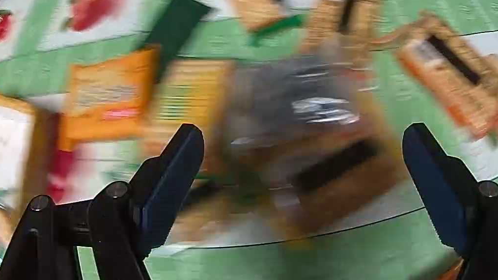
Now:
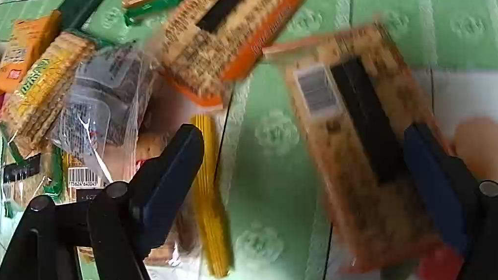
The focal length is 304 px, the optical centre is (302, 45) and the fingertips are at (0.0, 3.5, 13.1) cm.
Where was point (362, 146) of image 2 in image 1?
[459, 71]
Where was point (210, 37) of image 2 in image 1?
[347, 37]
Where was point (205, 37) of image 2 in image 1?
[345, 38]
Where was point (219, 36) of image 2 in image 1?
[352, 36]
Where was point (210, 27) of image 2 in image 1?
[343, 31]
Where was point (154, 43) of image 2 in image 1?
[307, 49]
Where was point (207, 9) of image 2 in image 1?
[335, 21]
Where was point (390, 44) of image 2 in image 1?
[443, 24]
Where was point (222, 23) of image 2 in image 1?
[346, 29]
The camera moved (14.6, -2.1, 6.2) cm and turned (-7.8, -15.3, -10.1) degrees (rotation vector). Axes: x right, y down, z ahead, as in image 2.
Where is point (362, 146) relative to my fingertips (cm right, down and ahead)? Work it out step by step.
Same point in image 1: (459, 71)
Lens distortion: too large to triangulate
Depth ≈ 11.6 cm
Right of the camera ≈ 2.4 cm
Down from the camera ≈ 4.0 cm
Offset = (right, down, depth) - fingertips = (2.4, 4.0, 11.6) - (0.0, 3.5, 13.1) = (2.4, 0.5, -1.5) cm
Would closing now pinch that exact spot? maybe
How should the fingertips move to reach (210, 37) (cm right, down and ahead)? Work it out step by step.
Same point in image 1: (347, 37)
Lens distortion: small
Without the rotation = (347, 37) rotated by (7.8, 15.3, 10.1) degrees = (441, 9)
Parallax in x = 441 - 210 = 231 px
Pixels from centre = 441 - 302 = 139 px
Depth = (focal length * move right - pixels from centre * move ahead) / parallax = (304 * 14.6 - 139 * 6.2) / 231 = (4438.4 - 861.8) / 231 = 3576.6 / 231 = 15.5 cm
Right of the camera ≈ -4.9 cm
Down from the camera ≈ -0.4 cm
Offset = (right, down, depth) - fingertips = (-4.9, -0.4, 15.5) - (0.0, 3.5, 13.1) = (-4.9, -3.9, 2.4) cm
Would closing now pinch that exact spot? no
